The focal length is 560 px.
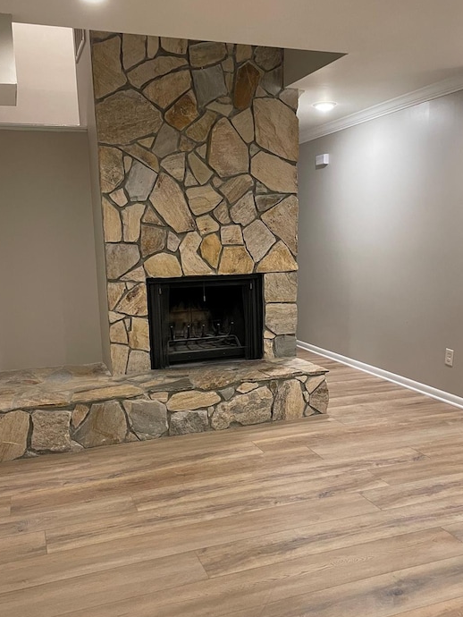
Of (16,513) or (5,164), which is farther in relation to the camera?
(5,164)

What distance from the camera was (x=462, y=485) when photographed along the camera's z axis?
115 inches

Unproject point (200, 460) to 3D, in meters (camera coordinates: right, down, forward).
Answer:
(-0.18, 0.90, 3.31)

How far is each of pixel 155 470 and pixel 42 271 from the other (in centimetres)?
205

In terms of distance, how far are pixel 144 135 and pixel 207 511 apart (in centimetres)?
245

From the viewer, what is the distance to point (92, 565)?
7.40 feet

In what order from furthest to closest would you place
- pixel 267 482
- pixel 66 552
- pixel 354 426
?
1. pixel 354 426
2. pixel 267 482
3. pixel 66 552

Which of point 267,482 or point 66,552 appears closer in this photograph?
point 66,552

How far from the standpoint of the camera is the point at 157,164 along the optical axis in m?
3.85

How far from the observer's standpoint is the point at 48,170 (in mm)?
4392

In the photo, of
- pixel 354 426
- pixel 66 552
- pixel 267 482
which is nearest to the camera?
pixel 66 552

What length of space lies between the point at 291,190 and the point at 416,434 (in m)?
1.94

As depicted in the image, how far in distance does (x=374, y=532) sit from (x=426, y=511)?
1.15 feet

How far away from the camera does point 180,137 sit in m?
3.89

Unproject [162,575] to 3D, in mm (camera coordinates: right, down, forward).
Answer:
(-274, 1053, 2177)

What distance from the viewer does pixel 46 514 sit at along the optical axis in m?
2.69

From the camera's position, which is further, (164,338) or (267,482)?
(164,338)

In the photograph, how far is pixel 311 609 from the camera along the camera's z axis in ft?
6.40

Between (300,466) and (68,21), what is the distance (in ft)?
8.54

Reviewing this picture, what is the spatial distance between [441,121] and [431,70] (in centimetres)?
50

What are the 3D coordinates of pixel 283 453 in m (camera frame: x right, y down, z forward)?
(0.32, 0.88, 3.38)

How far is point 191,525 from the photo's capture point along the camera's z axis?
8.39ft

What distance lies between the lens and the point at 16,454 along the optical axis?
11.1 ft
